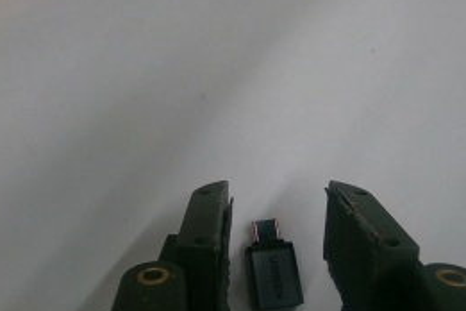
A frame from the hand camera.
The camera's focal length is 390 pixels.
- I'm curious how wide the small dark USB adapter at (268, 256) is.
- 0.6 inches
